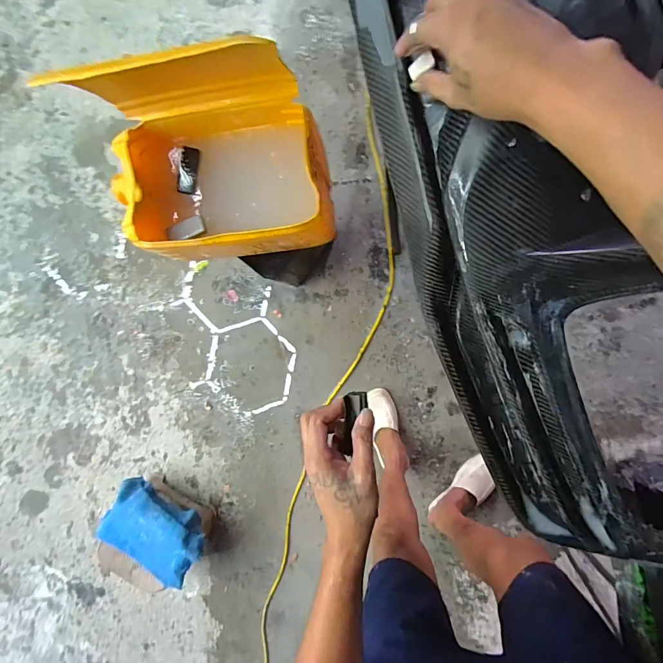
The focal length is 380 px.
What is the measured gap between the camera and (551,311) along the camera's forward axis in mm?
359

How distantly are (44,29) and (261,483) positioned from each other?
1.771m

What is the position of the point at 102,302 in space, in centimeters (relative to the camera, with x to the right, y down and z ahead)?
(-78.9, -10.1, 129.1)

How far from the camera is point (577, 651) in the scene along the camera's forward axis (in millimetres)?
470

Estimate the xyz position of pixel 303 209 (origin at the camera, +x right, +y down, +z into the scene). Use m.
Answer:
(-0.062, -0.268, 0.826)

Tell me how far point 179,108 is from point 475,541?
3.327 ft

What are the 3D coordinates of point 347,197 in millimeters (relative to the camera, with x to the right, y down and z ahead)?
(49, -419, 1178)

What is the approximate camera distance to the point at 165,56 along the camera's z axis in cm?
58.2

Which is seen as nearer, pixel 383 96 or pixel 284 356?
pixel 383 96

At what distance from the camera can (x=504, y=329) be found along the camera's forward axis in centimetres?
38.7

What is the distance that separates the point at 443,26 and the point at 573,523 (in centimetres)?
51.0

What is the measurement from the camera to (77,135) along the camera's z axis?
126.1cm

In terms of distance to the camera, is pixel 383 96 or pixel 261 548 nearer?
pixel 383 96

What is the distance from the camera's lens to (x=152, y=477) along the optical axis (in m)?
1.303

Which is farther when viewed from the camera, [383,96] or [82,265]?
[82,265]

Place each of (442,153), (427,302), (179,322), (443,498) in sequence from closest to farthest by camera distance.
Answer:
(442,153) → (427,302) → (443,498) → (179,322)

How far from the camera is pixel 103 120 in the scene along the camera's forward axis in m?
1.331

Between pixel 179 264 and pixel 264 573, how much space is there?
42.16 inches

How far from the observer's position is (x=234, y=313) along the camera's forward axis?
4.069 ft

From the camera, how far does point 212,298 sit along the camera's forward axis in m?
1.244

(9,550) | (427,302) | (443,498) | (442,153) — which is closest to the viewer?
(442,153)

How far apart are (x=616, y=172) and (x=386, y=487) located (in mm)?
838

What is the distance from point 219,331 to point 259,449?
418 millimetres
